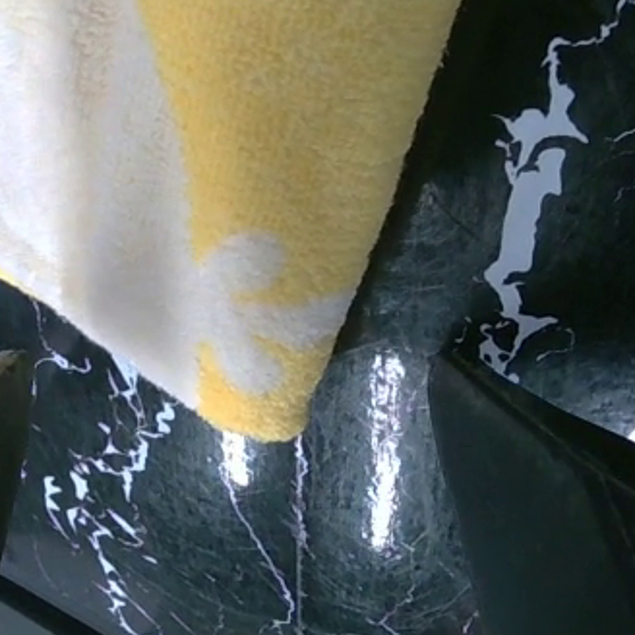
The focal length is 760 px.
1. Work out how far the gripper fingertips are from the towel near column 117, row 39.
a: 6.7 centimetres
b: 14.5 centimetres
a
